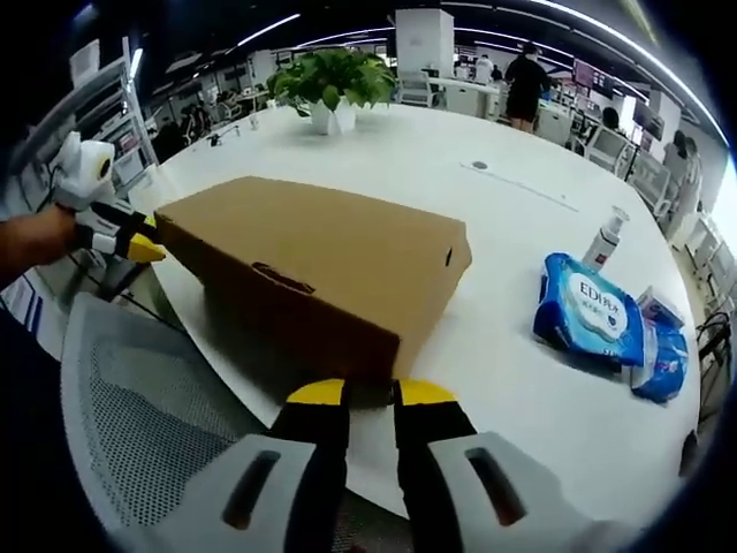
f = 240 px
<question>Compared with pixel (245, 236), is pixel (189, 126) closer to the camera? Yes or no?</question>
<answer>no</answer>
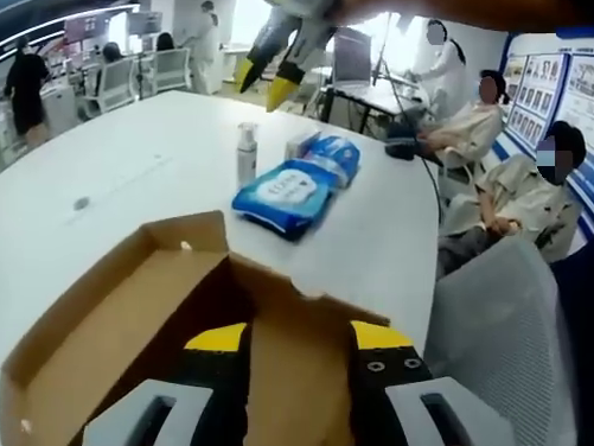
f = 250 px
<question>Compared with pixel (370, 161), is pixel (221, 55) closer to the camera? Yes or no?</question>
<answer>no</answer>
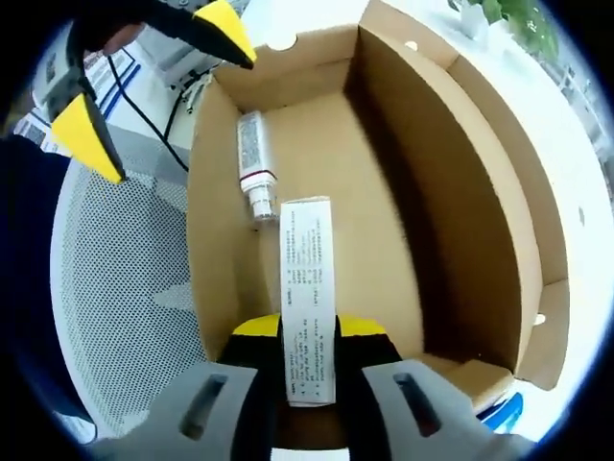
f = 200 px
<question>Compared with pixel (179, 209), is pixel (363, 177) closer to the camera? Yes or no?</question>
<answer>yes</answer>
